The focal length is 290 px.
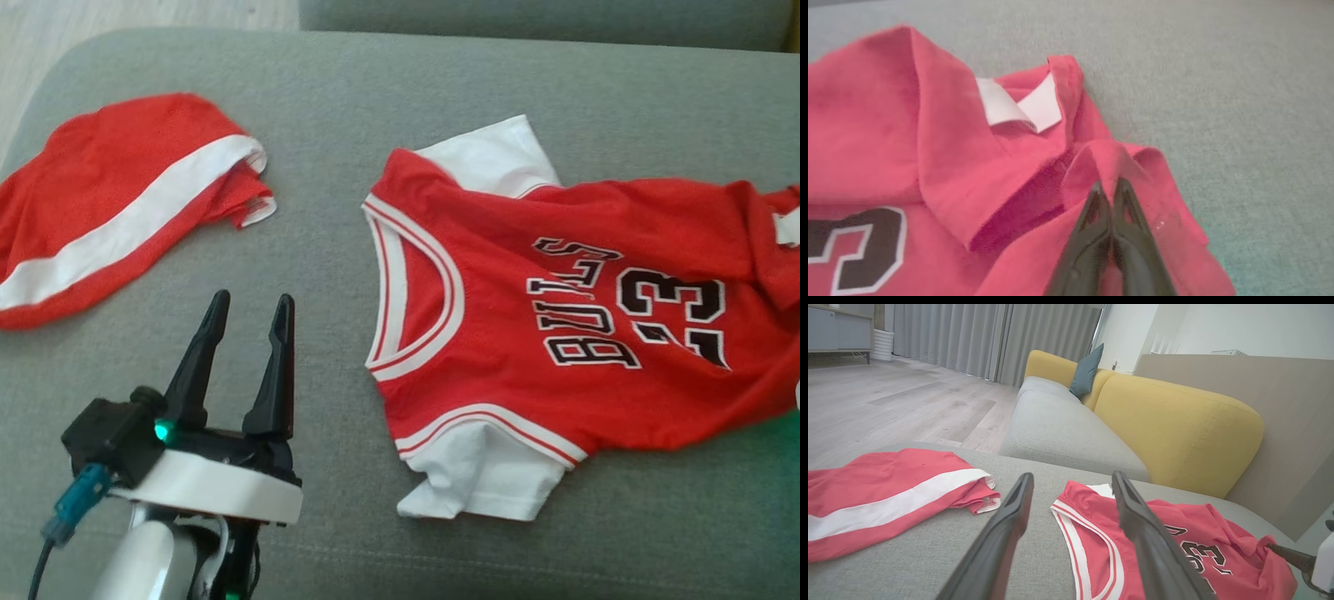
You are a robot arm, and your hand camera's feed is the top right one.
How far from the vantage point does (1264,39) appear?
0.773 ft

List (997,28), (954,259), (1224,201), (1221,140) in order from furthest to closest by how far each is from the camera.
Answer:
(997,28), (1221,140), (1224,201), (954,259)

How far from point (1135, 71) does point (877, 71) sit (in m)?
0.150

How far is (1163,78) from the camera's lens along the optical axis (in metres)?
0.201

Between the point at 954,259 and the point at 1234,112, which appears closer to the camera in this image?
the point at 954,259

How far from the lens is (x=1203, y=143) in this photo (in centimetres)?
16.6

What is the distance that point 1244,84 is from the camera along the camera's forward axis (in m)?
0.196

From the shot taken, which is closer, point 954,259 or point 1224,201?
point 954,259

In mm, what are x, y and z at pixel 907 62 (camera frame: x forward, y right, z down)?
(141, -74, -39)

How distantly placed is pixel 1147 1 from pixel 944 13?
0.187 m

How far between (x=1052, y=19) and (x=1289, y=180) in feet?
0.715

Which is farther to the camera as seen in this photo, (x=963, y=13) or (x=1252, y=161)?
(x=963, y=13)

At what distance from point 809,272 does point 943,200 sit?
0.234 feet

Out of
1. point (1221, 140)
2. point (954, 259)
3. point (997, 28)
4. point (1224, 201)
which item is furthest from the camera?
point (997, 28)

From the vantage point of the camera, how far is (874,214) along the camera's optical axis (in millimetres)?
136

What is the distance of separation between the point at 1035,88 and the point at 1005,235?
0.292 ft

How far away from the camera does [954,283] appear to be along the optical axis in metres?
0.118

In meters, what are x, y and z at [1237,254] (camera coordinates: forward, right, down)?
(0.129, 0.082, 0.052)

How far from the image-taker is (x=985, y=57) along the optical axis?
0.716ft

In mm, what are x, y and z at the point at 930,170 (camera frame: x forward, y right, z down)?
(121, -55, 9)

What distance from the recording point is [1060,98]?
0.159 metres

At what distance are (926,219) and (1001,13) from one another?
0.657ft

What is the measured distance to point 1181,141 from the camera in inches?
6.57
